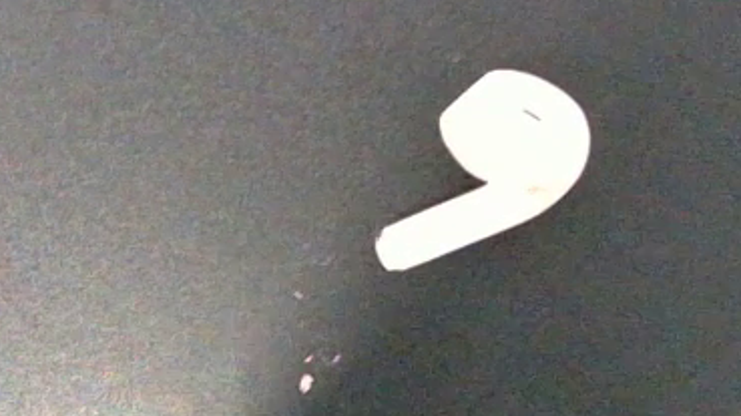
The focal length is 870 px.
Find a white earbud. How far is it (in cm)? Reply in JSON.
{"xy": [517, 131], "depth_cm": 10.7}
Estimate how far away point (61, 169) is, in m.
0.131
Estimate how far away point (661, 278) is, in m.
0.114
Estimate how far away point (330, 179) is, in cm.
12.3
